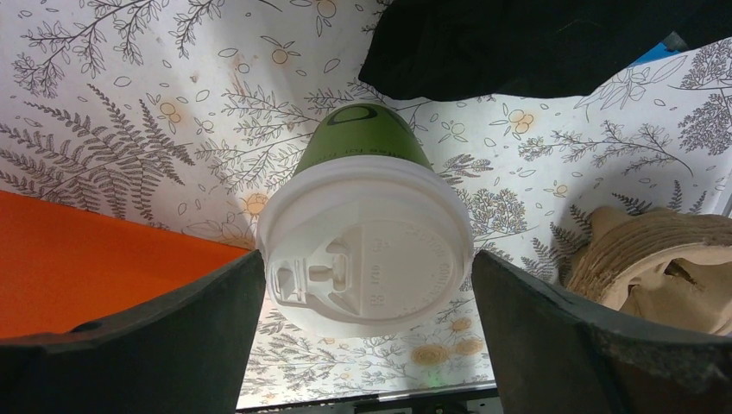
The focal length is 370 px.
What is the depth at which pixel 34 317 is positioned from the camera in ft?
0.679

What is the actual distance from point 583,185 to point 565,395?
22.7cm

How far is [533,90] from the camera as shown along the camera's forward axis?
19.4 centimetres

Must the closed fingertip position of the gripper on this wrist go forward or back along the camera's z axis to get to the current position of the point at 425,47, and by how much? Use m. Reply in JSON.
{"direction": "forward", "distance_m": 0.021}

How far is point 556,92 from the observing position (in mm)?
192

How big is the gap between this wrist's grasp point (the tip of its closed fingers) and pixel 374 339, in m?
0.245

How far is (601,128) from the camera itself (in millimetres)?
241

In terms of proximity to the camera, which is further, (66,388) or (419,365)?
(419,365)

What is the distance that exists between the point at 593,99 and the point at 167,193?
0.289m

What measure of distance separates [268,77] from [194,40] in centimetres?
4.2

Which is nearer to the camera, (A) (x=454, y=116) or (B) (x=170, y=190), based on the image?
(A) (x=454, y=116)

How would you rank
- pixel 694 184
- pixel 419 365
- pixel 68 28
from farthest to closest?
pixel 419 365, pixel 694 184, pixel 68 28

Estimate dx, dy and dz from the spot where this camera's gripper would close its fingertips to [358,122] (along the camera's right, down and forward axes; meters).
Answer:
(-0.005, -0.061, 0.033)

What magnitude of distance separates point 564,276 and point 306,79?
0.877ft

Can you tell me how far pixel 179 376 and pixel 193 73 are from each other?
0.186 metres

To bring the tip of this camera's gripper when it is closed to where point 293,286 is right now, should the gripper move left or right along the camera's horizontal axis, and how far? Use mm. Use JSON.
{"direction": "left", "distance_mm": 28}

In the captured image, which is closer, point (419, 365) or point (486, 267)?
point (486, 267)

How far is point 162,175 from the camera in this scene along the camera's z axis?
0.832ft

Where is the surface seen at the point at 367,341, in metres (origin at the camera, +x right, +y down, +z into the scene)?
(-0.002, 0.130, 0.371)

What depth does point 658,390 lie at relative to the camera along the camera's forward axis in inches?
2.16

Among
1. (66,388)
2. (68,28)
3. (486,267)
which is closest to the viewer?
(66,388)

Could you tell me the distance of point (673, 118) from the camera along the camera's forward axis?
0.779ft

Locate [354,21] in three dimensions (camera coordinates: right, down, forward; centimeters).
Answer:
(-0.8, -10.2, 20.1)

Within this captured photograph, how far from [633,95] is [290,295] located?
0.235 m

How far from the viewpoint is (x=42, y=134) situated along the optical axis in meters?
0.234

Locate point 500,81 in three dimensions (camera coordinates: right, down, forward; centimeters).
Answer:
(6.7, -6.7, 19.1)

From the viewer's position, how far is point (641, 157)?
254 mm
